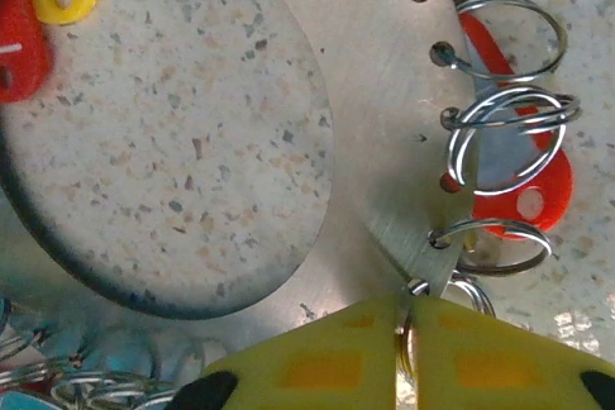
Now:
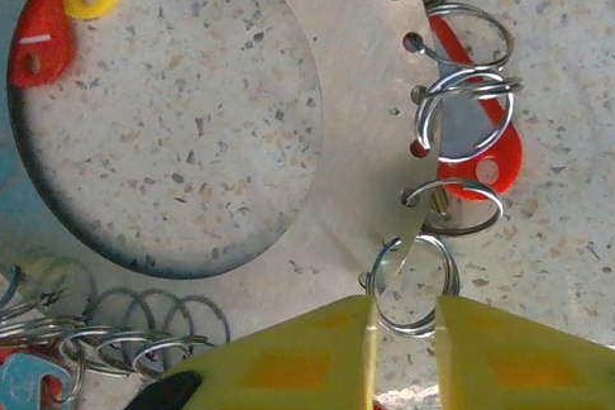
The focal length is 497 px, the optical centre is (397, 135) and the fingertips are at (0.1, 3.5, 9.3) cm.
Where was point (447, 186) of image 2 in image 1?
[485, 228]
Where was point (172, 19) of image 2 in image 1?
[161, 25]
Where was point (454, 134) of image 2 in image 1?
[492, 160]
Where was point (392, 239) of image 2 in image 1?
[420, 282]
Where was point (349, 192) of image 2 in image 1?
[368, 229]
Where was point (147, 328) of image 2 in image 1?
[148, 374]
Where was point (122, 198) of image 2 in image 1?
[115, 226]
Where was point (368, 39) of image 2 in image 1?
[387, 51]
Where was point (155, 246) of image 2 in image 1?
[154, 279]
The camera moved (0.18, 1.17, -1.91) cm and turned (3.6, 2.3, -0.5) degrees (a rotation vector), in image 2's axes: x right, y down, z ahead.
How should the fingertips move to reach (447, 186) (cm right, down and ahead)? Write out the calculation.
Match in image 1: (485, 228)
Lens distortion: small
Without the rotation = (485, 228) rotated by (-3.6, -2.3, 0.5) degrees = (465, 261)
Parallax in y = 261 - 186 = 75 px
Pixels from centre = 261 - 135 = 126 px
Depth = (focal length * move down - pixels from centre * move ahead) / parallax = (497 * 1.17 - 126 * (-1.91)) / 75 = (581.49 - (-240.66)) / 75 = 822.15 / 75 = 11.0 cm
Right of the camera = (x - centre x) * depth / focal length = (447 - 397) * 11.0 / 497 = 1.1 cm
Down from the camera = (y - centre y) * depth / focal length = (186 - 135) * 11.0 / 497 = 1.1 cm
Offset = (right, down, depth) - fingertips = (1.1, 1.1, 11.0) - (0.1, 3.5, 9.3) = (1.0, -2.4, 1.7) cm
Would the fingertips close on that exact spot? no
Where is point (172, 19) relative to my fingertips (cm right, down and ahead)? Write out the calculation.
Match in image 1: (161, 25)
Lens distortion: small
Without the rotation = (161, 25) rotated by (-3.6, -2.3, 0.5) degrees = (140, 53)
Parallax in y = 53 - 19 = 34 px
Pixels from centre = 53 - 135 = -82 px
Depth = (focal length * move down - pixels from centre * move ahead) / parallax = (497 * 1.17 - (-82) * (-1.91)) / 34 = (581.49 - 156.62) / 34 = 424.87 / 34 = 12.5 cm
Right of the camera = (x - centre x) * depth / focal length = (172 - 397) * 12.5 / 497 = -5.7 cm
Down from the camera = (y - centre y) * depth / focal length = (19 - 135) * 12.5 / 497 = -2.9 cm
Offset = (right, down, depth) - fingertips = (-5.7, -2.9, 12.5) - (0.1, 3.5, 9.3) = (-5.8, -6.4, 3.2) cm
Would the fingertips close on that exact spot? no
